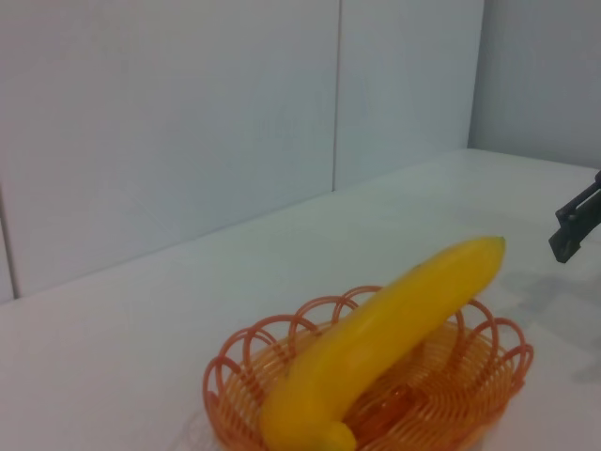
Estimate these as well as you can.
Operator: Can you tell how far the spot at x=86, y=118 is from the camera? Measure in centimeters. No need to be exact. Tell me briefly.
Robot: Looking through the camera, the spot at x=86, y=118 is about 43 cm away.
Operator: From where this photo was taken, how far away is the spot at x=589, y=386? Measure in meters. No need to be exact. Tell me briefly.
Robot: Seen from the camera, the spot at x=589, y=386 lies at a depth of 0.34 m.
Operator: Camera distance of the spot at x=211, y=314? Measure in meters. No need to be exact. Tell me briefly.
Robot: The spot at x=211, y=314 has a depth from the camera of 0.42 m.
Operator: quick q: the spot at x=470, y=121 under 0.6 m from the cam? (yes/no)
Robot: no
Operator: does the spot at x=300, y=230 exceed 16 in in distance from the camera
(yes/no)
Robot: yes
